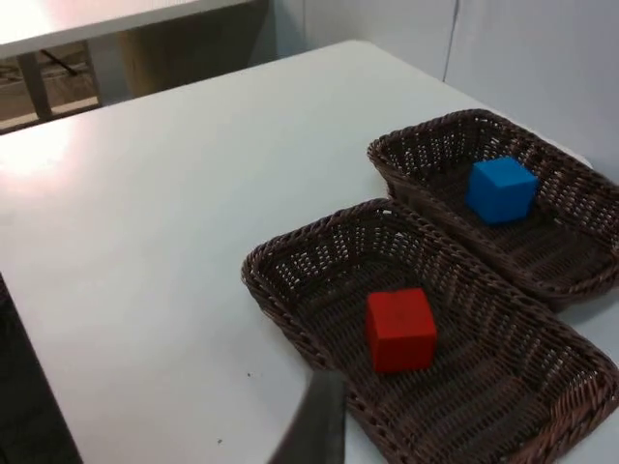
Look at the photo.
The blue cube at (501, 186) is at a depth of sixty-one centimetres.
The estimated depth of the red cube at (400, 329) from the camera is forty-eight centimetres.
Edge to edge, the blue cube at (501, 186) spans seven centimetres.
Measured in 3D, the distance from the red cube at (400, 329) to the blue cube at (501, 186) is twenty-three centimetres.
